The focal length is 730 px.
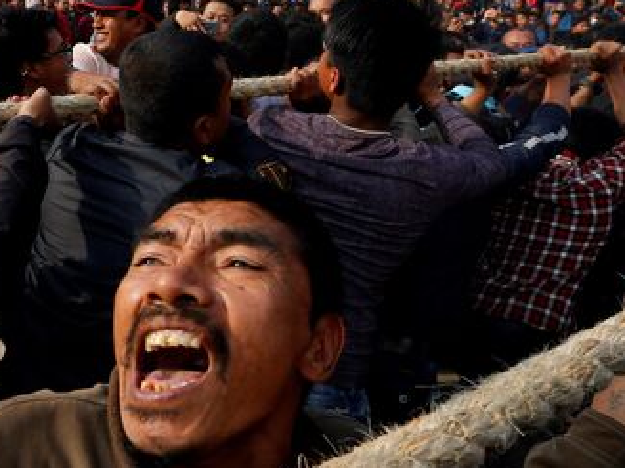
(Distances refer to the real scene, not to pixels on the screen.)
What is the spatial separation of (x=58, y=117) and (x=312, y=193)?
888mm

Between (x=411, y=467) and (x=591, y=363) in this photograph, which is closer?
(x=411, y=467)

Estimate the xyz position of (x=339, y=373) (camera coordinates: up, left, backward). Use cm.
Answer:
(-45, -7, -256)

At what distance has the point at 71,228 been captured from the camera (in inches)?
85.7

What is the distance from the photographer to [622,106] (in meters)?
3.75

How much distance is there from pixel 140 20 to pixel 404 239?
7.24 ft

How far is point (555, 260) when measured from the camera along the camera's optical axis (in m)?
3.26

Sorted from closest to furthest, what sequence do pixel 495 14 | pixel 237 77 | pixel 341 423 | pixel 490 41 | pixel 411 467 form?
pixel 411 467 < pixel 341 423 < pixel 237 77 < pixel 490 41 < pixel 495 14

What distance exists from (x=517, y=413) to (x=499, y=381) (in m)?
0.10

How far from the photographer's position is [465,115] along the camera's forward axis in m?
3.01

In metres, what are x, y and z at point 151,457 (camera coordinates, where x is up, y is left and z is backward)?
(-0.37, 0.27, -1.25)

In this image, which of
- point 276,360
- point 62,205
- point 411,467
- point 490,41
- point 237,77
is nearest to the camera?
point 411,467

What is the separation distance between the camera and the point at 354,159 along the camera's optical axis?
94.9 inches

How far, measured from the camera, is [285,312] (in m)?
1.45

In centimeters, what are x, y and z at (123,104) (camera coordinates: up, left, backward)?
(41, 59, -222)

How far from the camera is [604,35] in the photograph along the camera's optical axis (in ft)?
15.7

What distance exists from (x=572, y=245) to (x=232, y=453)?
221cm

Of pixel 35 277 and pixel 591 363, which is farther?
pixel 35 277

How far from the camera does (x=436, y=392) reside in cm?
309

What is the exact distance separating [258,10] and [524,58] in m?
1.63

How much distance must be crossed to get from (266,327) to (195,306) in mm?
137

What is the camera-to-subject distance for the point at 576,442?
151 cm
